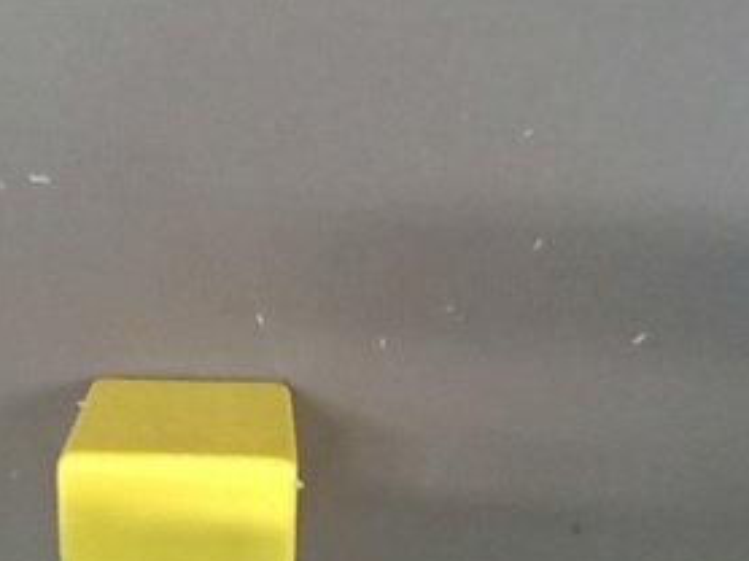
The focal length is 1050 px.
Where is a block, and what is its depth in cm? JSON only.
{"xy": [176, 527], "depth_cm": 21.7}
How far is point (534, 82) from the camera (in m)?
0.242
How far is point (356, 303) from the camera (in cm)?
25.5
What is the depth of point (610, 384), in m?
0.259
